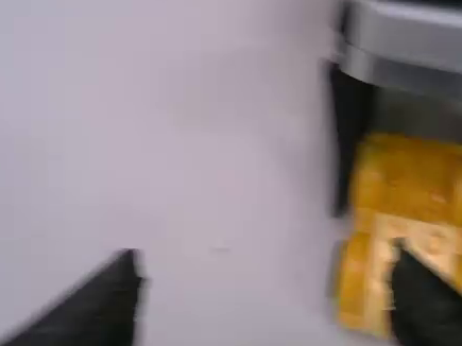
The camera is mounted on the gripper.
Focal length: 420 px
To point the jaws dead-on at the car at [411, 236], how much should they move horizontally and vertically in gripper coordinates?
Right by 6.0 cm, then down by 4.1 cm
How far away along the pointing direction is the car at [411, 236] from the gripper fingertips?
5.9 cm
